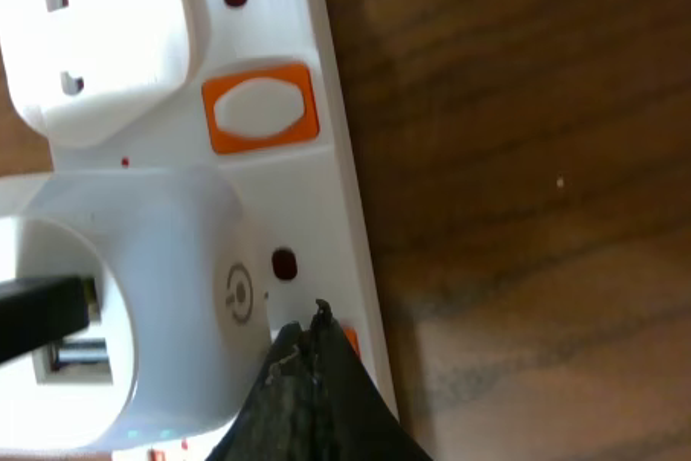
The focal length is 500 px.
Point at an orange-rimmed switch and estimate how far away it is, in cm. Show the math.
Position in the image: (258, 101)
Opposite edges: (208, 118), (313, 100)
Apparent size = √((313 − 208)² + (118 − 100)²) = 107 px
True size ≈ 2.1 cm
Distance from the camera = focal length × true size ÷ apparent size = 500 × 2.1 ÷ 107 = 9.8 cm
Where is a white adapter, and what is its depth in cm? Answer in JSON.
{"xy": [144, 382], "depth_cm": 7.1}
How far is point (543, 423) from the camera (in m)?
0.108
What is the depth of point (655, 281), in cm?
9.9
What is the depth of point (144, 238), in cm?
7.2
